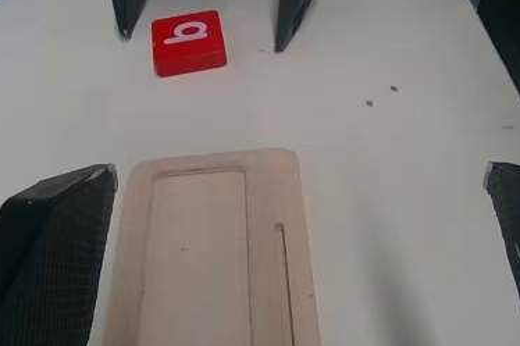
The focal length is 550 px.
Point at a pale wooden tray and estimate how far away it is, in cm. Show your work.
Location: (212, 345)
Opposite edges: (109, 306), (314, 306)
Size in pixels = 314 - 109 = 205 px
Actual size ≈ 6.3 cm
Distance = focal length * actual size / size in pixels = 550 * 6.3 / 205 = 16.9 cm
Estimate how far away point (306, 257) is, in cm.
17.4
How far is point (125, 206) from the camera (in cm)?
19.3
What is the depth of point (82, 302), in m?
0.085
